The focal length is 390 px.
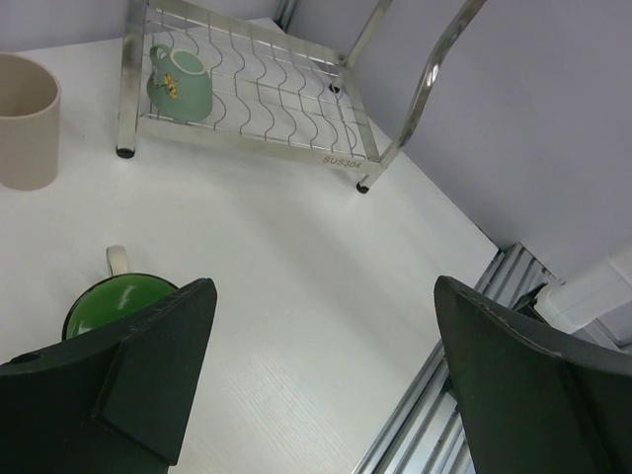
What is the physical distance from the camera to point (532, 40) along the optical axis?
63.0cm

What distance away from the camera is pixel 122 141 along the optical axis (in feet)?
1.633

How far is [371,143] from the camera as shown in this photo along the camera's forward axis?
66.4 centimetres

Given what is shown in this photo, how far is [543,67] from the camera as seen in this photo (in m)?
0.637

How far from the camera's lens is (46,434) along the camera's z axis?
0.063 metres

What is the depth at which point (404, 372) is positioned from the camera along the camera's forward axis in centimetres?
53.1

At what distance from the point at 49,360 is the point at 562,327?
533 millimetres

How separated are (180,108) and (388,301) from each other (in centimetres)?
40.2

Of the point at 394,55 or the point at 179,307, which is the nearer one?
the point at 179,307

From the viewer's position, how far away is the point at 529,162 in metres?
0.717

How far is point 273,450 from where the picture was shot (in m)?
0.411

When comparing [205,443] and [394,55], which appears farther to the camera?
[394,55]

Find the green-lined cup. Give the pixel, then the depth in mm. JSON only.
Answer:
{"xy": [115, 302], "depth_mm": 358}

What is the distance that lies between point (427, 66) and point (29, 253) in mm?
544

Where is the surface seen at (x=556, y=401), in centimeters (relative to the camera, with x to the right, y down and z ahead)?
(4.3, 3.0, 6.9)

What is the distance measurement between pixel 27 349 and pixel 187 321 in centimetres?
35.1

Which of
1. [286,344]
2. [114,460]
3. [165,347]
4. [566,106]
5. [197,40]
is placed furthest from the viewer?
[197,40]

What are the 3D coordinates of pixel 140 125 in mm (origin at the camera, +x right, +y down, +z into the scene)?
(-225, -140, 479)
